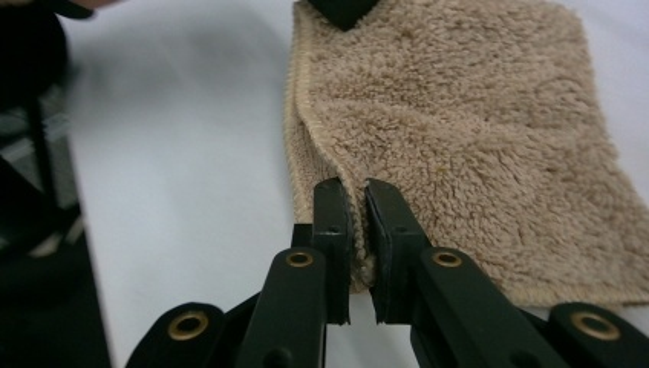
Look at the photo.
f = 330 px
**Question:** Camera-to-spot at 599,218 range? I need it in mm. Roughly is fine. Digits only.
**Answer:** 102

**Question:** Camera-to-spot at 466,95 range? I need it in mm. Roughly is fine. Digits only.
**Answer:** 127

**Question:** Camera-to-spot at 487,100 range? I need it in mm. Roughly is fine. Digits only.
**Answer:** 126

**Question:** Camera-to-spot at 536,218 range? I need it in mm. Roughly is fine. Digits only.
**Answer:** 105

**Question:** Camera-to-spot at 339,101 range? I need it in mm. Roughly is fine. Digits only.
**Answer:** 119

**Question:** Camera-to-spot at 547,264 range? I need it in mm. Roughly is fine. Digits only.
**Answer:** 101

